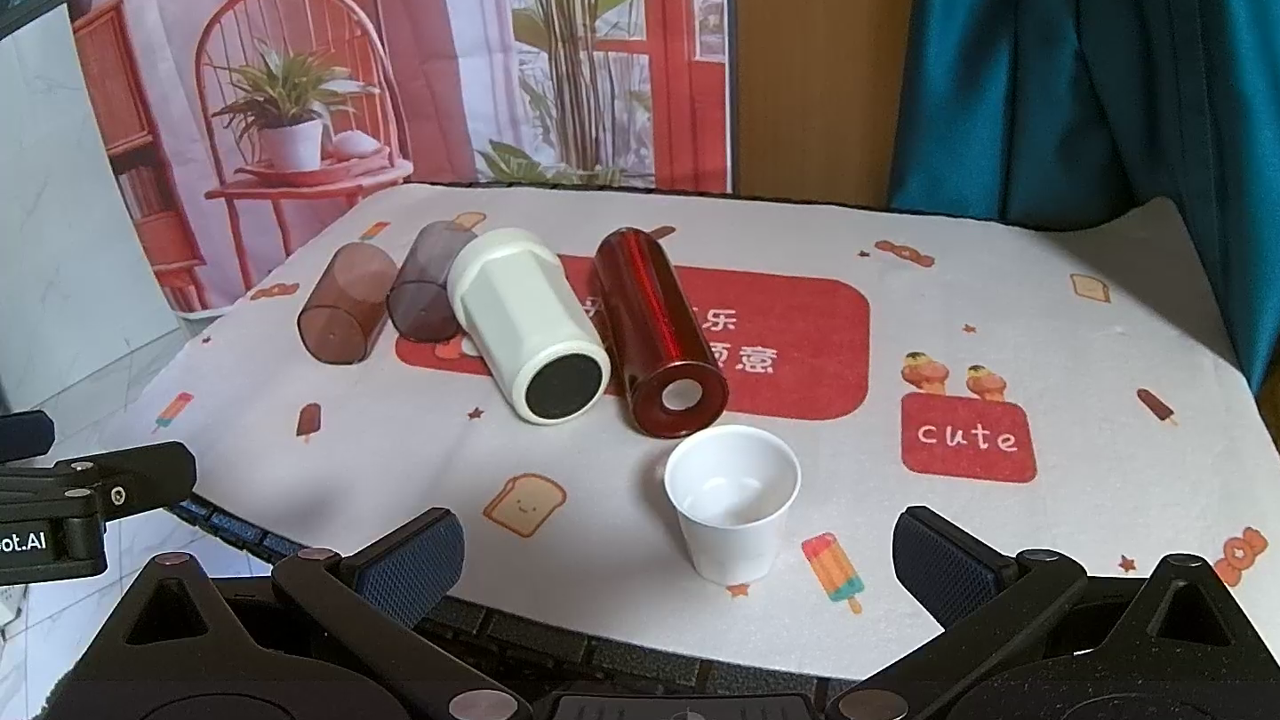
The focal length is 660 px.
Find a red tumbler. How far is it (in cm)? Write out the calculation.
Position in the image: (674, 387)
Edge pixels: (613, 350), (695, 313)
Size in pixels = sqrt((695 - 613)**2 + (350 - 313)**2) = 90 px
Physical size ~ 6.0 cm
Distance from the camera = focal length * physical size / size in pixels = 660 * 6.0 / 90 = 44.0 cm
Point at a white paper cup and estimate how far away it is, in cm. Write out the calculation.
Position in the image: (733, 479)
Edge pixels: (701, 574), (748, 427)
Size in pixels = sqrt((748 - 701)**2 + (574 - 427)**2) = 154 px
Physical size ~ 8.2 cm
Distance from the camera = focal length * physical size / size in pixels = 660 * 8.2 / 154 = 35.1 cm
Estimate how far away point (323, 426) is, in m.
0.45
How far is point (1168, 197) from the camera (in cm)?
52.6
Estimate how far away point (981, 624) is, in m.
0.07
